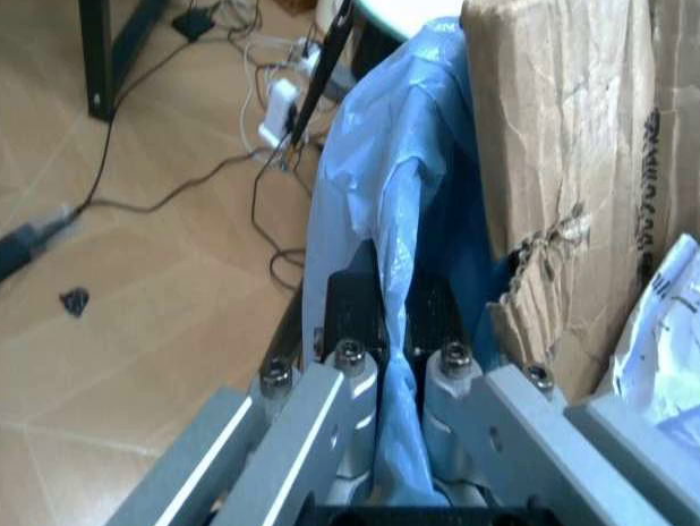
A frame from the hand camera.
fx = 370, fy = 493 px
1. Tell me how far into the scene the spot at <164, 229> sits, measured from the camera.
~98.1 cm.
2. Tell me how far into the scene the spot at <42, 211> sits, measured from the camera.
~86.9 cm.
3. Tell me how far into the scene the spot at <85, 232> sits, measured from the camera.
~88.9 cm.
4. Tell me how far into the scene the spot at <239, 145> sits, measured from the camera.
~123.6 cm.
5. Tell me how far into the scene the spot at <144, 340> sits, measured from the camera.
~83.5 cm.
6. Tell me how far into the scene the spot at <158, 324> sits, measured from the camera.
~86.4 cm.
